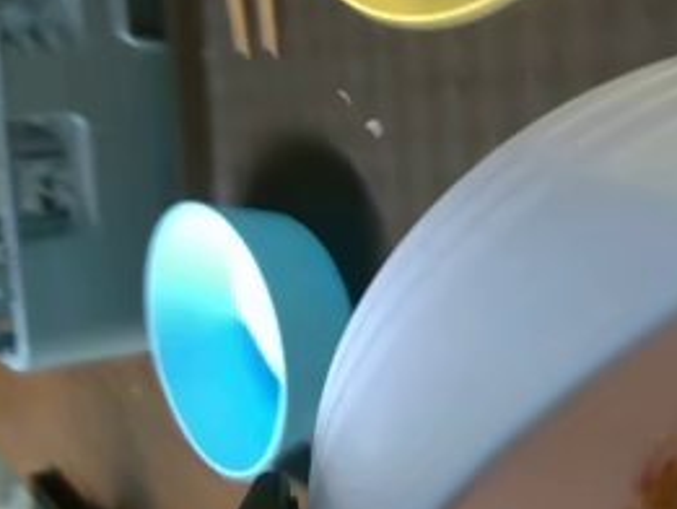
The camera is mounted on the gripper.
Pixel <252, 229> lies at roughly 34 cm from the camera.
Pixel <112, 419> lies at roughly 61 cm from the camera.
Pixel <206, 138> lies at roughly 43 cm from the camera.
